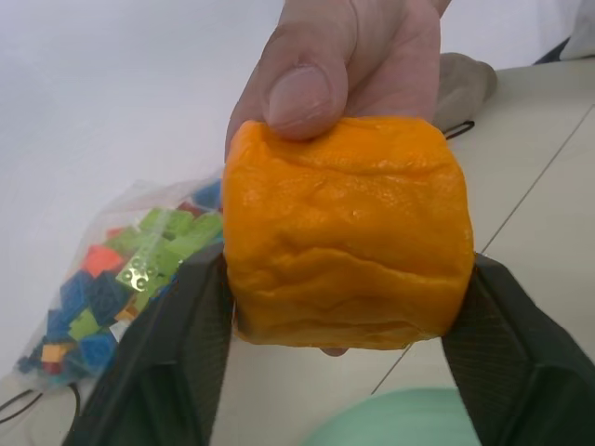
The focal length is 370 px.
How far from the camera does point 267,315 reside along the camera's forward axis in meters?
0.081

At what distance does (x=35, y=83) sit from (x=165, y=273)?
350 mm

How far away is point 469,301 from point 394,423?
0.181 meters

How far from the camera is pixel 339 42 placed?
8.7 centimetres

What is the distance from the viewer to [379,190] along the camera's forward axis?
0.076 m

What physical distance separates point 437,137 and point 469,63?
0.606 metres

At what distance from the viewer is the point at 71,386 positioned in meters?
0.423

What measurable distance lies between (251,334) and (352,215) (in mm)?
39

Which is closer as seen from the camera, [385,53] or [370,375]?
[385,53]

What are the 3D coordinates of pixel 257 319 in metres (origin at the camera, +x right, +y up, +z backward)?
(-0.009, -0.022, -0.083)

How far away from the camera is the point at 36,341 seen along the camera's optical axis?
426 mm

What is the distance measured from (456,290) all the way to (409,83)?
3.47 inches

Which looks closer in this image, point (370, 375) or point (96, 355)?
point (370, 375)

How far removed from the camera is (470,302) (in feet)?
0.253

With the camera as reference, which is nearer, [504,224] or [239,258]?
[239,258]

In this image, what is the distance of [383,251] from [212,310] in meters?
0.037

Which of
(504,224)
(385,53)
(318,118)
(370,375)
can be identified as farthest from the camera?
(504,224)

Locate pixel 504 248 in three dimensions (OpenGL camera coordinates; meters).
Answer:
(0.180, -0.022, -0.320)

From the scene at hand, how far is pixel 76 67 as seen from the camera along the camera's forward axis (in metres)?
0.518

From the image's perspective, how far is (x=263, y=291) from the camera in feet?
0.257

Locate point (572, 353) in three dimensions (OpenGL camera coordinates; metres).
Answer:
(0.047, -0.022, -0.062)

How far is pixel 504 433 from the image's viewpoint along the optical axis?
0.066 meters

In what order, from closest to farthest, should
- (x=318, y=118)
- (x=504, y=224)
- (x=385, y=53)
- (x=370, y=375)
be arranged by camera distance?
(x=318, y=118)
(x=385, y=53)
(x=370, y=375)
(x=504, y=224)
